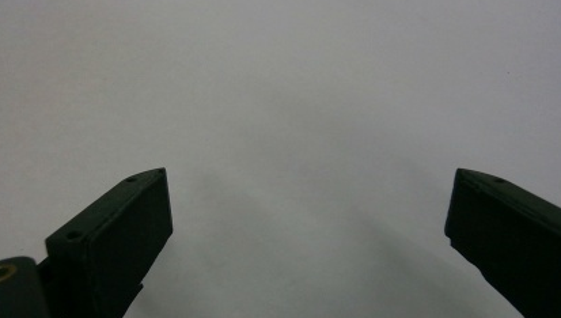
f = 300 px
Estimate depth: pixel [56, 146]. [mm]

Its depth is about 127 mm.

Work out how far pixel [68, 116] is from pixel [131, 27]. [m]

Looks like 0.070 m.

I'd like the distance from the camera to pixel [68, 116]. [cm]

Its depth is about 13.6 cm.

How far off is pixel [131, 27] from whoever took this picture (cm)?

17.4 cm, roughly.

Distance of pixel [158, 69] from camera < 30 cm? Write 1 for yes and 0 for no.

1

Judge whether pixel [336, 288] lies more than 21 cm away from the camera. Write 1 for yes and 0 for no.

0

